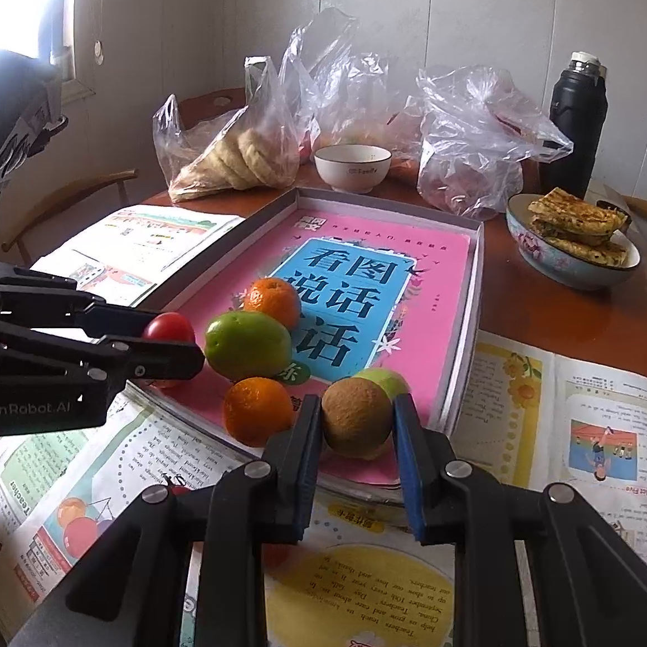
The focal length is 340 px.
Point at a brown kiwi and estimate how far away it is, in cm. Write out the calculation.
Location: (355, 414)
Endpoints: (356, 377), (356, 458)
Span in the image = 458 - 377 = 81 px
True span ≈ 2.8 cm
Depth = focal length * true span / span in the image = 340 * 2.8 / 81 = 11.8 cm
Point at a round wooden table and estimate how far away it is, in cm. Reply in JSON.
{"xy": [586, 316], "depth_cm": 29.4}
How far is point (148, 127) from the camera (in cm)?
92.3
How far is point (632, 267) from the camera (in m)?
0.278
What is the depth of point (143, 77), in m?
0.798
